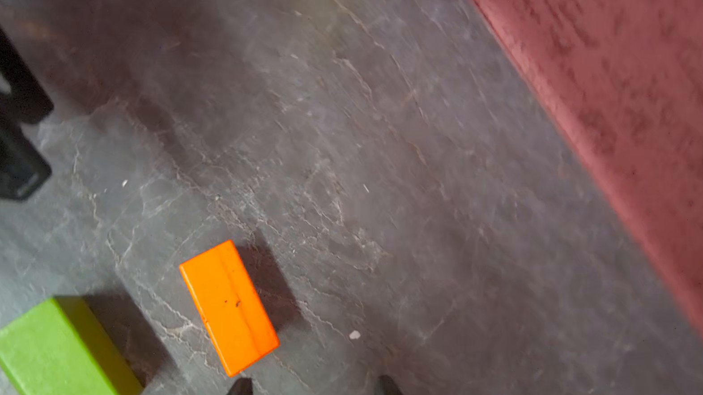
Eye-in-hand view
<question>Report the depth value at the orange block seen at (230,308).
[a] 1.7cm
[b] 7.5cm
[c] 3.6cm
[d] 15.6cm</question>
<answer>d</answer>
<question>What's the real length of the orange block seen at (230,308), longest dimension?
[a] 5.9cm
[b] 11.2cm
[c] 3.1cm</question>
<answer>a</answer>
